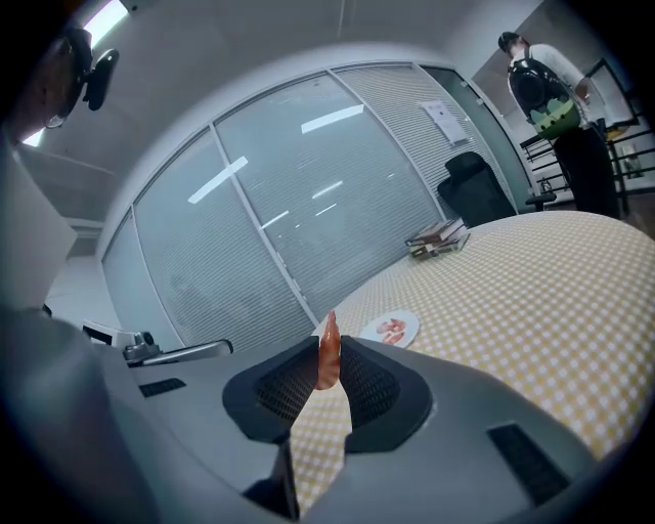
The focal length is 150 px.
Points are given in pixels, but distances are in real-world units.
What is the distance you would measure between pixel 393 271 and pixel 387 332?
16.70 inches

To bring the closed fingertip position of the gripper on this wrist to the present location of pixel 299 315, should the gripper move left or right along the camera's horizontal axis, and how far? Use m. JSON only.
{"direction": "left", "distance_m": 0.174}

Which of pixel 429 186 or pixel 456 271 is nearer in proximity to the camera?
pixel 456 271

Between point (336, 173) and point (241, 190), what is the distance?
0.610m

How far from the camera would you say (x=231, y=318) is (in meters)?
0.894

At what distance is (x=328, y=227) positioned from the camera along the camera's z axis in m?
0.896

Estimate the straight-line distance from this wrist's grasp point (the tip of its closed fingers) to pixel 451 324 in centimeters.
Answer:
28.8

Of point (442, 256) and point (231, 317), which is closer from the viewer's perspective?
point (442, 256)

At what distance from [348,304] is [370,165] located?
85.9 cm

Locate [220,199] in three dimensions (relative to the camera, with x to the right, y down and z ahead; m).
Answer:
(-0.711, -0.409, 0.855)

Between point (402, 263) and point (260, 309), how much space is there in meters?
0.866

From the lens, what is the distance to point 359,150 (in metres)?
0.878

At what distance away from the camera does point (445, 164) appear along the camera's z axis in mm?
789

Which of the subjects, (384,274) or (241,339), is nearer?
(384,274)

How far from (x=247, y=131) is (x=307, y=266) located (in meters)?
1.070

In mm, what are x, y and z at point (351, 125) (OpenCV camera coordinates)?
(157, -946, 867)

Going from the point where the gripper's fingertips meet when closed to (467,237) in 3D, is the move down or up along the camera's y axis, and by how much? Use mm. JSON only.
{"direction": "up", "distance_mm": 147}

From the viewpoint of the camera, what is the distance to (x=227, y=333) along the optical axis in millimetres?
896

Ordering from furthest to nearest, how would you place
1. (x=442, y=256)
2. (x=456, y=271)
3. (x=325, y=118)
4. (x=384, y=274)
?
(x=325, y=118) → (x=384, y=274) → (x=442, y=256) → (x=456, y=271)

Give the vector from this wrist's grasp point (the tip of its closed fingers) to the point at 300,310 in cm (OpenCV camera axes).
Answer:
(-16.7, 24.8, 80.4)

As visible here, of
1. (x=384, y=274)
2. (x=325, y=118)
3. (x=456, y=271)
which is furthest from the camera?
(x=325, y=118)

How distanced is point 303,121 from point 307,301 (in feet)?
4.003

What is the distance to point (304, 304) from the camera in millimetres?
898

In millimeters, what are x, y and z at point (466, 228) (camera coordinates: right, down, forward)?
(536, -127, 482)

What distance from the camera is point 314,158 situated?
871 mm

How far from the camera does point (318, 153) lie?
0.870m

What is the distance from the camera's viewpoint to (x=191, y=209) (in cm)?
84.6
